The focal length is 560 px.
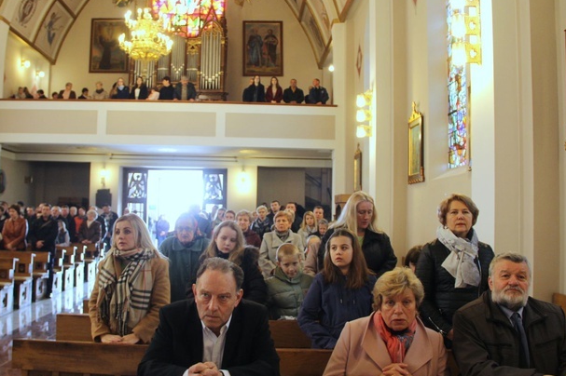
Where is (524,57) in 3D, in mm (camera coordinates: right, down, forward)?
(1969, -1069, 4642)

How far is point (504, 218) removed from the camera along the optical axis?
4.57m

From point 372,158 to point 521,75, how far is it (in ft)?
13.8

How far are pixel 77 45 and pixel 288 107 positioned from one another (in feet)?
27.6

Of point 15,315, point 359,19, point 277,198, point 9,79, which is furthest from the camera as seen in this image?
point 277,198

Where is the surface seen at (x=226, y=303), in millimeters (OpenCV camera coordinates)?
(-240, 489, 2358)

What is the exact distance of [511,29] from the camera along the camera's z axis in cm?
470

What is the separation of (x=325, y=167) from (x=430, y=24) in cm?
964

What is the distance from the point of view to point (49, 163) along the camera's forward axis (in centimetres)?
1847

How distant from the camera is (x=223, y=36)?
17.1 m

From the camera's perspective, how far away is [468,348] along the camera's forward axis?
2464 mm

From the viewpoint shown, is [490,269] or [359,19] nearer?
[490,269]

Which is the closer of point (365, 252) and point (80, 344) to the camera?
point (80, 344)

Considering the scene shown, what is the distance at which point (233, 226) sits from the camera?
163 inches

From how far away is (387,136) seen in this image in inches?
339

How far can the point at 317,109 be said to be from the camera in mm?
13630

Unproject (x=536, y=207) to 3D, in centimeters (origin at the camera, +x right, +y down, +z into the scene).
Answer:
(203, 15, 455)

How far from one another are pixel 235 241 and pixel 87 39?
1593 centimetres

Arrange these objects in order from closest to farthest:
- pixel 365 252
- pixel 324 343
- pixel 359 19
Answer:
pixel 324 343 < pixel 365 252 < pixel 359 19

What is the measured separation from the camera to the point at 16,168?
16632 mm

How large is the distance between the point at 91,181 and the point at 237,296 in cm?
1618

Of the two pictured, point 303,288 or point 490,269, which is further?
point 303,288

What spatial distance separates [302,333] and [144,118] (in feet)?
34.8
